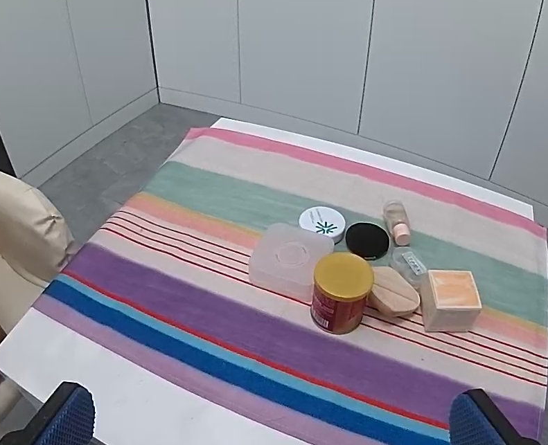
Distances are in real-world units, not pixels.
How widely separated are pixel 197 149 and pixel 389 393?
1.523 feet

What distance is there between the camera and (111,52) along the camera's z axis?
1.449 meters

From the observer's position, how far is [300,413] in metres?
0.352

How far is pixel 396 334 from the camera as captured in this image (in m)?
0.414

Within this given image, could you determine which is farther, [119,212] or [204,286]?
[119,212]

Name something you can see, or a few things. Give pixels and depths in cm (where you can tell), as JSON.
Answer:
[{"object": "striped cloth", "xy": [197, 327], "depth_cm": 41.8}, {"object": "peach cube box", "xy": [454, 298], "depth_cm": 39.5}, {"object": "black round compact", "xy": [365, 239], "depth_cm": 50.7}, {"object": "white round tin", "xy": [322, 219], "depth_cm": 51.8}, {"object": "small pink bottle", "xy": [398, 219], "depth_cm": 51.5}, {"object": "clear plastic box", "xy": [289, 255]}]

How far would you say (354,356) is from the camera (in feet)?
1.302

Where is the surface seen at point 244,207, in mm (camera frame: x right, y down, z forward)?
(-39, -19, 557)

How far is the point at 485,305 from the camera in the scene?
1.449ft

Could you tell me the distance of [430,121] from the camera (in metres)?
1.264

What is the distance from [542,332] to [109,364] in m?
0.476

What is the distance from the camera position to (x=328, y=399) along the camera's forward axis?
0.361 m

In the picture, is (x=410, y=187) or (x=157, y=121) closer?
(x=410, y=187)

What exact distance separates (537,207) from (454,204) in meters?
0.892

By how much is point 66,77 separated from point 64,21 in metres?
0.205

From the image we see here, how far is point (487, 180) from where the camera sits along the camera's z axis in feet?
4.174

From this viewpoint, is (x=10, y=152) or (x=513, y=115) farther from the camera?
(x=10, y=152)

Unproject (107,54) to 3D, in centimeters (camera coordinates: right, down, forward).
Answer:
(-61.6, -64.5, 143.3)
